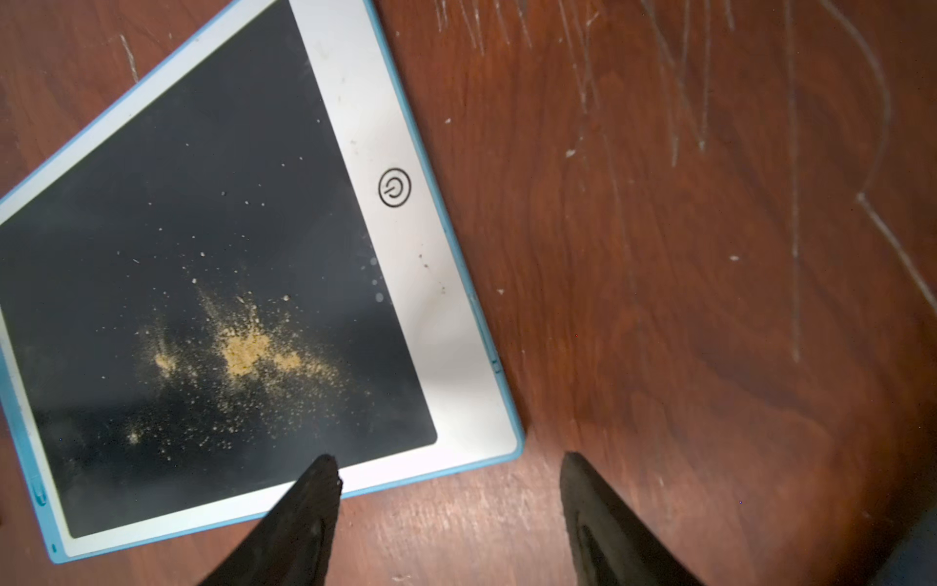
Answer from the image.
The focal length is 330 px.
How far is the fingertip position from the power button at (394, 186)?
Options: 0.050 meters | 0.091 meters
0.091 meters
